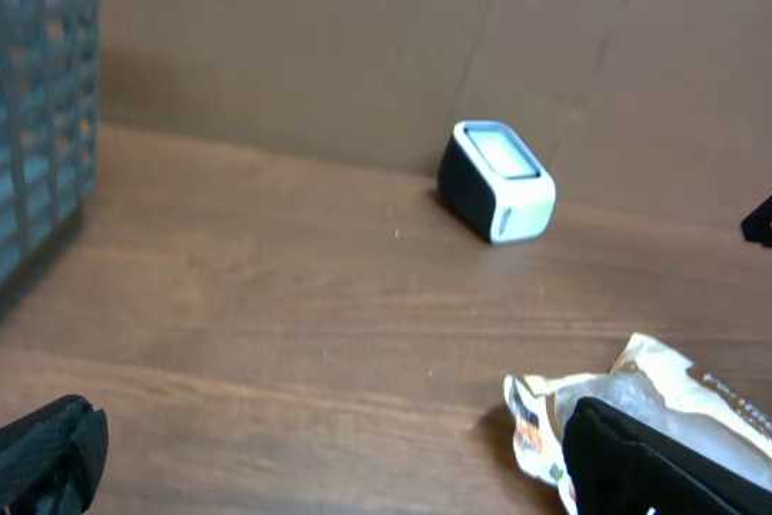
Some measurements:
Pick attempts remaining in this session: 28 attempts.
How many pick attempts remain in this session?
There are 28 attempts remaining.
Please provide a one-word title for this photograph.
Tabletop
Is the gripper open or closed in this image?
The gripper is open.
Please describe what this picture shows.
The picture shows a brown wood-grained surface with a small white and black box-shaped object, a crumpled printed packet with a clear section, and part of a blue-grey lattice-sided basket, with dark gripper fingers at the lower edges.
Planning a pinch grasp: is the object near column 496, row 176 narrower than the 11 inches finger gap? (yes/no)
yes
